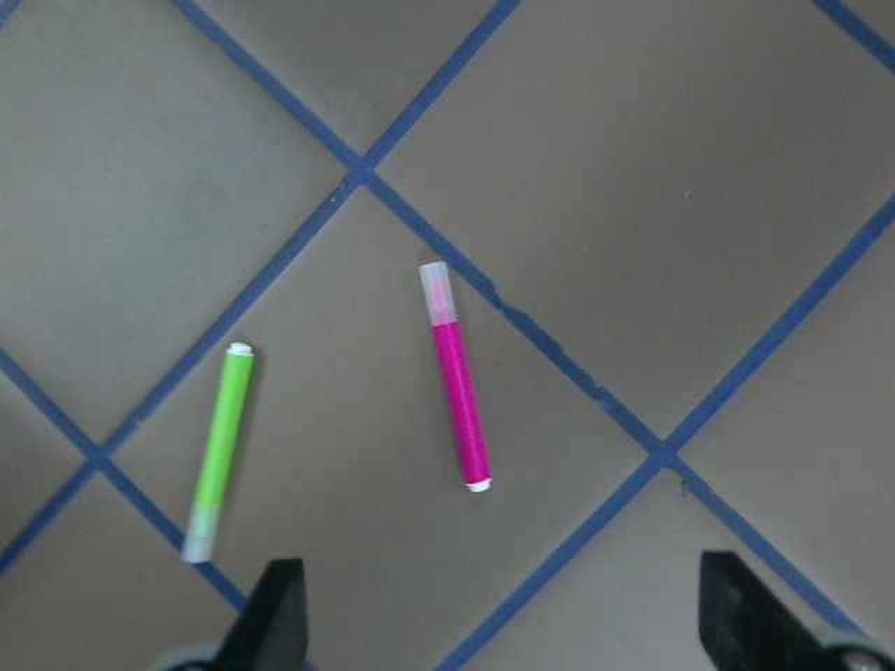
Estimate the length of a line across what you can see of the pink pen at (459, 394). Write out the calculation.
True size ≈ 13.2 cm
Opposite edges: (432, 262), (480, 491)
Size in pixels = √((480 - 432)² + (491 - 262)²) = 234 px
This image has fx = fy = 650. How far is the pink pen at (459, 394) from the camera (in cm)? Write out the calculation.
Depth = focal length × true size / size in pixels = 650 × 13.2 / 234 = 36.7 cm
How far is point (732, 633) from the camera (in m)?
0.13
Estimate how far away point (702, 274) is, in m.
0.36
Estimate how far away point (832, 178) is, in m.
0.35
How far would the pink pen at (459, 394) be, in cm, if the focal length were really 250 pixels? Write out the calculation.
Depth = focal length × true size / size in pixels = 250 × 13.2 / 234 = 14.1 cm
